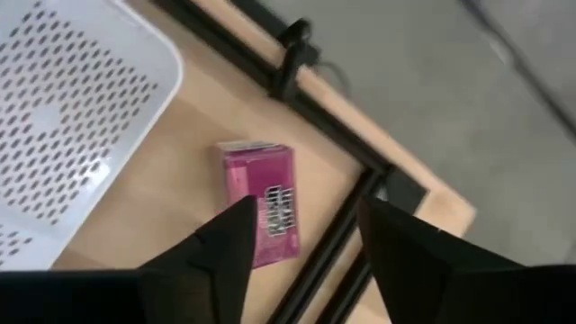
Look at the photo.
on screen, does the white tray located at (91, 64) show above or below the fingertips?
above
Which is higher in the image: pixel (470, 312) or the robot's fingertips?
the robot's fingertips
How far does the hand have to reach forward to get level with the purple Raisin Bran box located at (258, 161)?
6.2 centimetres
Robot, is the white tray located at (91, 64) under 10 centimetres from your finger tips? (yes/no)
no
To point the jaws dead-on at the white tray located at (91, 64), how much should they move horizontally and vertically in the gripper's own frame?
left by 17.2 centimetres; up by 4.7 centimetres
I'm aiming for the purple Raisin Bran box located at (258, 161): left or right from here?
left
